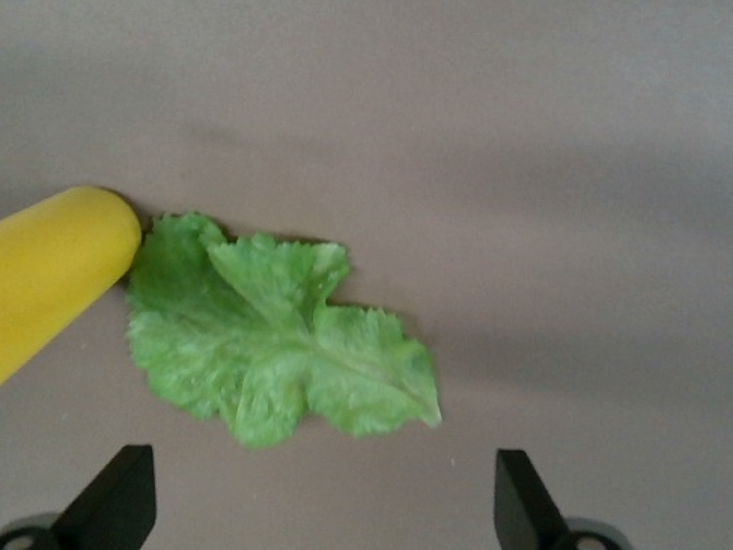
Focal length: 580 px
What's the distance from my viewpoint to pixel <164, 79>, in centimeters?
25.8
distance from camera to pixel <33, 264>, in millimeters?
202
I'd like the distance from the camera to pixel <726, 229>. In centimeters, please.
27.3
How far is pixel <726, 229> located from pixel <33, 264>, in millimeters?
296
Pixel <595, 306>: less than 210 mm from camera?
No
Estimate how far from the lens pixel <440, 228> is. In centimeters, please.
27.8
